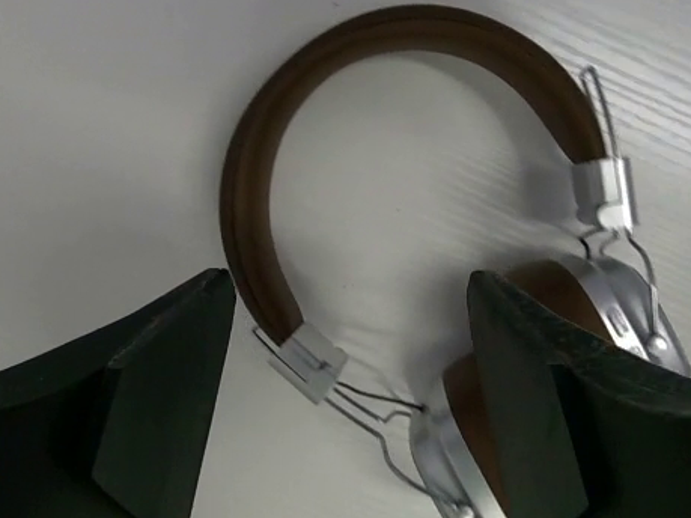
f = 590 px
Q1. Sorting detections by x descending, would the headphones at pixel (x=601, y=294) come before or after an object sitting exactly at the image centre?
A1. Before

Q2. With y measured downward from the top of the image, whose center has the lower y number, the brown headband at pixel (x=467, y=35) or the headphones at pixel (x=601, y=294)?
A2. The brown headband

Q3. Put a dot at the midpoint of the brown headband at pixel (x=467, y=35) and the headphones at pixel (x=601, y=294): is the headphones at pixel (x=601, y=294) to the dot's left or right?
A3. Right

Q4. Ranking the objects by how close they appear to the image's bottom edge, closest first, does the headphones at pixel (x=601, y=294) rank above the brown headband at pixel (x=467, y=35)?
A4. Yes

